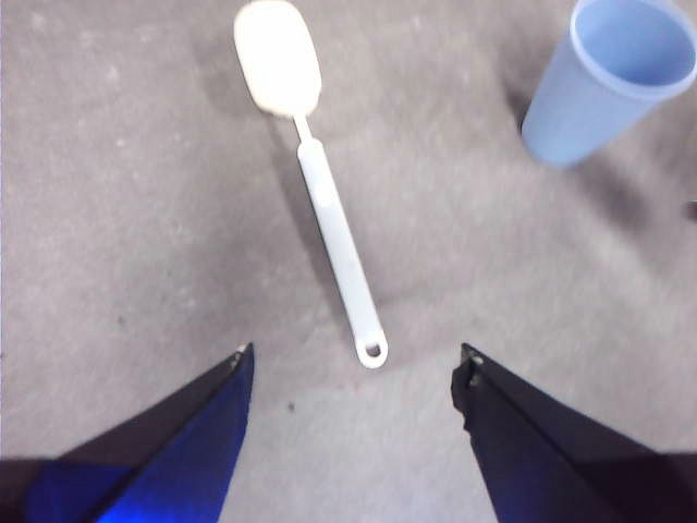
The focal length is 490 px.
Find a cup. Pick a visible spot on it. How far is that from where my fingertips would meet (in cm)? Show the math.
Where the fingertips would meet: pixel (356, 362), depth ≈ 13.3 cm
Cup: pixel (625, 57), depth ≈ 34.8 cm
Forward = object depth - fingertip depth = 34.8 - 13.3 = 21.5 cm
Right of the fingertips ≈ 18.9 cm
Down from the fingertips ≈ -17.1 cm
Total distance = sqrt(forward^2 + right^2 + down^2) = sqrt(21.5^2 + 18.9^2 + (-17.1)^2) = 33.3 cm
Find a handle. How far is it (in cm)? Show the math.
Position in the image: (368, 335)
Edges: (309, 139), (377, 366)
Apparent size = sqrt((377 - 309)^2 + (366 - 139)^2) = 237 px
Real size ≈ 16.9 cm
Distance = focal length * real size / apparent size = 490 * 16.9 / 237 = 34.9 cm
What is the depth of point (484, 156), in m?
0.392
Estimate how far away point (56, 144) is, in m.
0.362
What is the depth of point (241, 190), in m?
0.363
